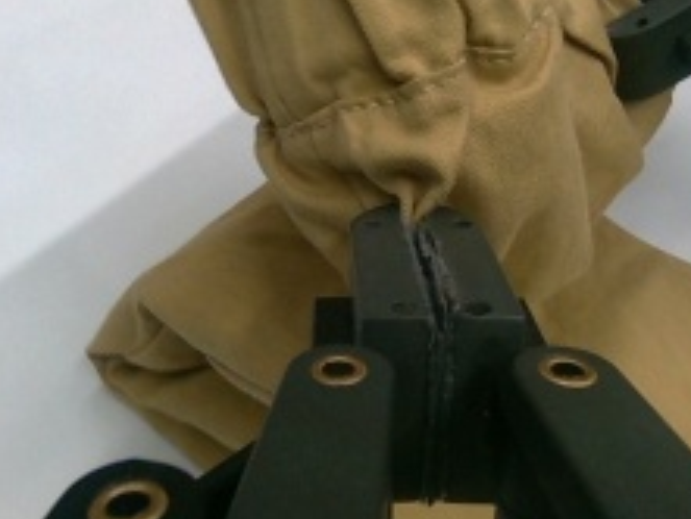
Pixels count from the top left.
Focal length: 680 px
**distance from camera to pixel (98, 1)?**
The camera is 12.8 inches from pixel (98, 1).

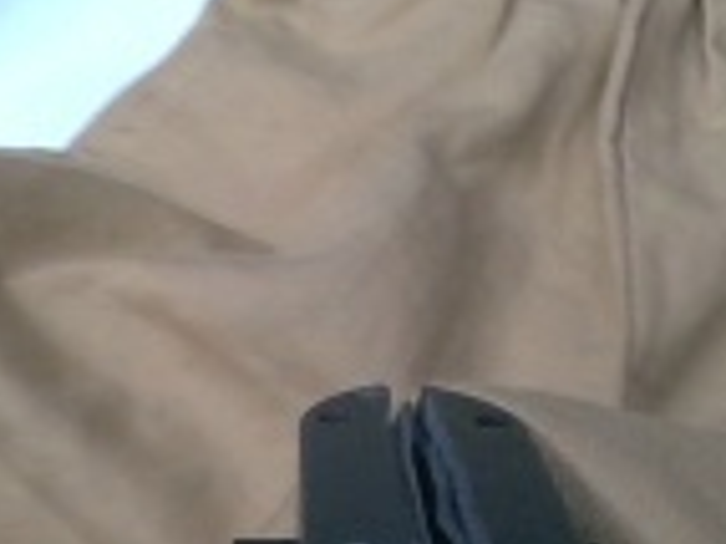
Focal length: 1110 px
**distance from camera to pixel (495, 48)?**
The camera is 8.7 inches from pixel (495, 48).

